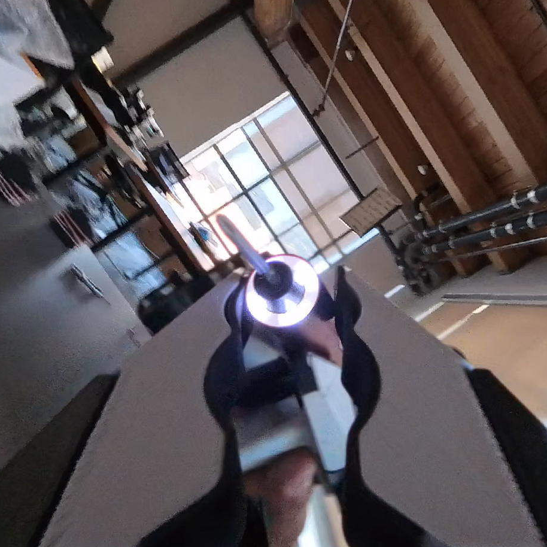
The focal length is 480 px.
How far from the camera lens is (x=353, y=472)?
0.230 ft

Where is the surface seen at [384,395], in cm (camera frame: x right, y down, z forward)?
(2.1, 2.3, 8.5)

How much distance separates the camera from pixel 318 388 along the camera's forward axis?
0.493 ft

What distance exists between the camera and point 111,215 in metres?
5.046

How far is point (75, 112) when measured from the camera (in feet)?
8.059

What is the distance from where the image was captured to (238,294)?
0.119 m

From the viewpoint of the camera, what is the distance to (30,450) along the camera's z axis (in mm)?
77

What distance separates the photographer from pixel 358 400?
104 millimetres

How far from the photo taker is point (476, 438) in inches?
2.95

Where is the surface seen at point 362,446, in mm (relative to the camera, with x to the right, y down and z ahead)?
(15, 28, 74)

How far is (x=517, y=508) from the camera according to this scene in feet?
0.208
